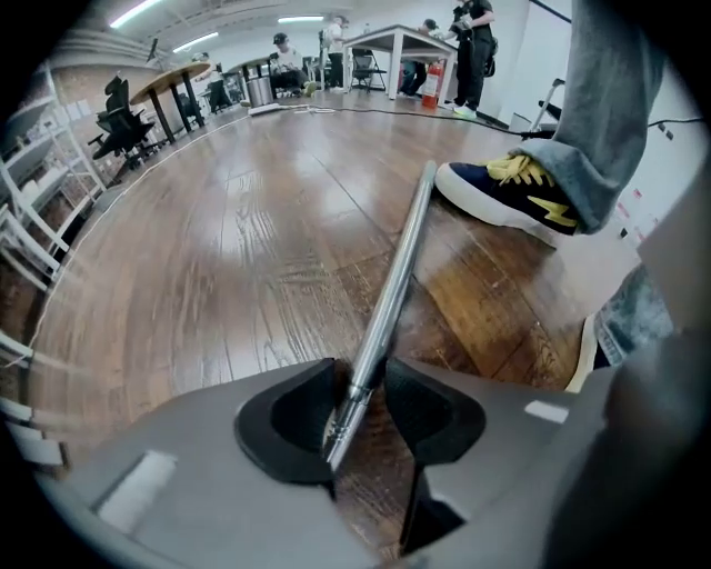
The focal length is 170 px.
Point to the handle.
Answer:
[394,279]

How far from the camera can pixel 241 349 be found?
11.5cm

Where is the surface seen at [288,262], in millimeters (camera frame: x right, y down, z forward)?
(-65, -19, 150)

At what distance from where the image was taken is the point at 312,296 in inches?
5.42

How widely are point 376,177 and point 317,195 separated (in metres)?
0.096

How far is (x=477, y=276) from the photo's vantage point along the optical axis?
15.3cm

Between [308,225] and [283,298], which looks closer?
[283,298]

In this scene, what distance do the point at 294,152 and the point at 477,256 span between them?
350 millimetres

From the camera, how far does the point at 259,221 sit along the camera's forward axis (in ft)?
0.570

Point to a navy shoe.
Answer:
[506,195]

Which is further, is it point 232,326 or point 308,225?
point 308,225

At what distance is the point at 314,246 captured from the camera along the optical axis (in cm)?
16.0

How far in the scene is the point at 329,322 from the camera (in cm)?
12.9

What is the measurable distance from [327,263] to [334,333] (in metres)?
0.064

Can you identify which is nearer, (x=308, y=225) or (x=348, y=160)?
(x=308, y=225)

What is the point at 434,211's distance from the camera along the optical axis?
0.206m

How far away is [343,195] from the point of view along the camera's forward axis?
0.200 metres

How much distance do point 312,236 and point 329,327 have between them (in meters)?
0.094

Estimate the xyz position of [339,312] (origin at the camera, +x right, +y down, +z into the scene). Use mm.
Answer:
(-15, 24, 133)
